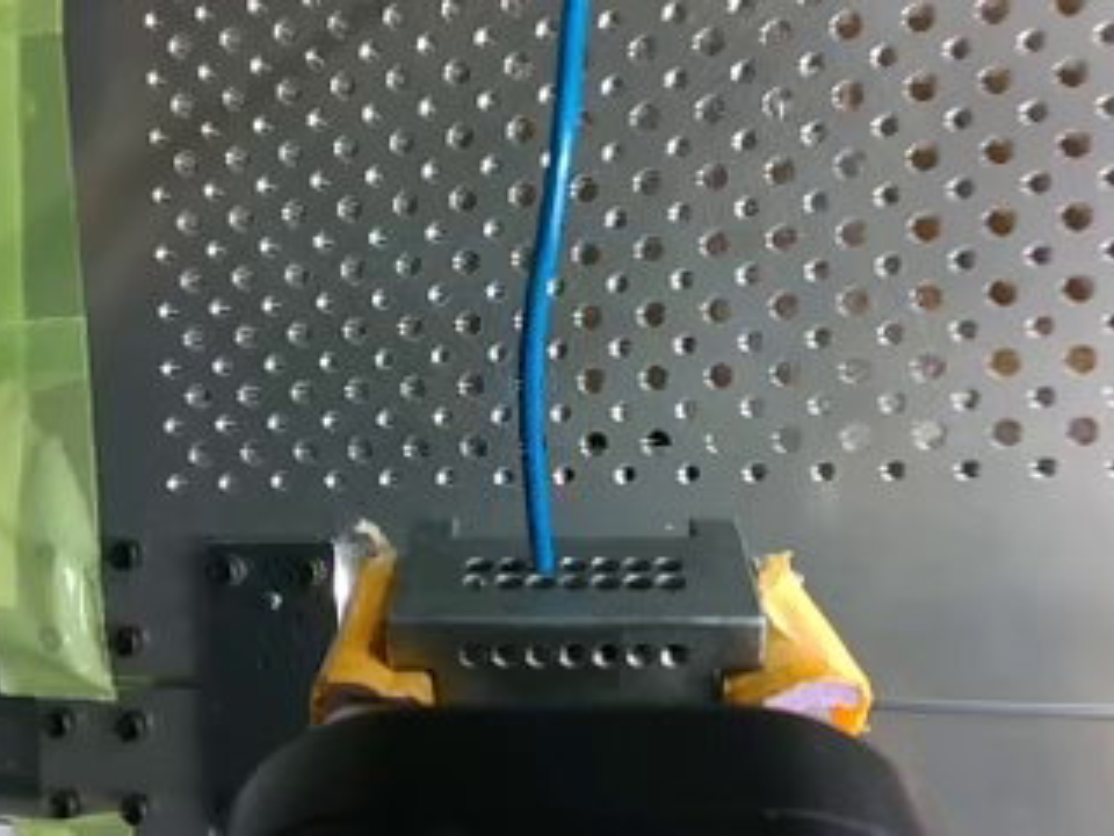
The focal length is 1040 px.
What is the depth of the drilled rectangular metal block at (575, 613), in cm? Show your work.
Actual size ≈ 4.0 cm
Edge pixels: (391, 613), (760, 613)
Apparent size = 760 - 391 = 369 px
Distance = focal length × actual size / apparent size = 1040 × 4.0 / 369 = 11.3 cm
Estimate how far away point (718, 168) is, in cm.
32.0
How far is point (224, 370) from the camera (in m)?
0.364
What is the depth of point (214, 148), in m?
0.359
